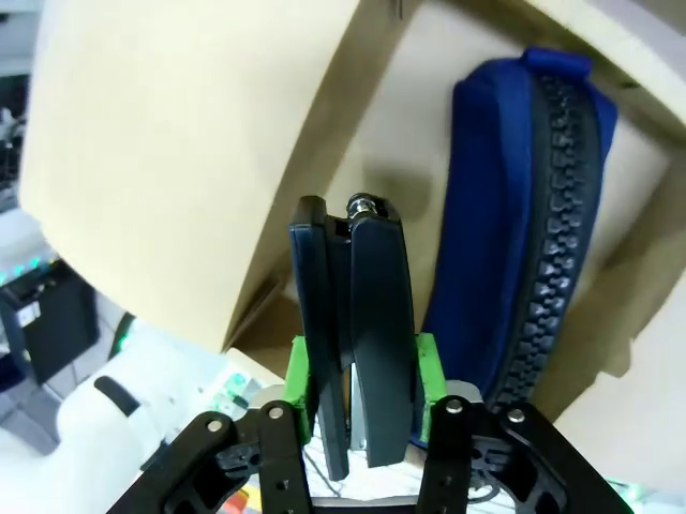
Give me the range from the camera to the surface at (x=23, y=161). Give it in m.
0.209 m

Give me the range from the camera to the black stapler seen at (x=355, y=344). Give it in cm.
12.2 cm

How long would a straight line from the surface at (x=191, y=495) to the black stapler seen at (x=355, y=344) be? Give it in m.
0.067 m

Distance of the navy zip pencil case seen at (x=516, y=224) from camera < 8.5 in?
Yes

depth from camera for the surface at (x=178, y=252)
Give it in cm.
19.4 cm

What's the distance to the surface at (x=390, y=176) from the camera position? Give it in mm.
232 mm

